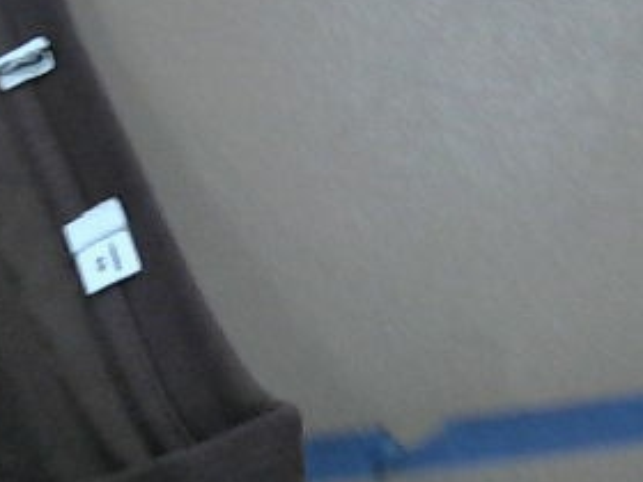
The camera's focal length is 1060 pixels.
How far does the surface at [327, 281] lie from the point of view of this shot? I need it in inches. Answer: Depth: 8.8 in.
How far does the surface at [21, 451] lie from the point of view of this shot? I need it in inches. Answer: Depth: 7.9 in.
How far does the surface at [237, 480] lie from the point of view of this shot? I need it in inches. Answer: Depth: 7.1 in.
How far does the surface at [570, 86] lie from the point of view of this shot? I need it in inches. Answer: Depth: 9.5 in.
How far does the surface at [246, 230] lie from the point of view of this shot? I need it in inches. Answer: Depth: 9.0 in.
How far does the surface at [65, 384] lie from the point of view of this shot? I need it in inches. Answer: Depth: 8.1 in.
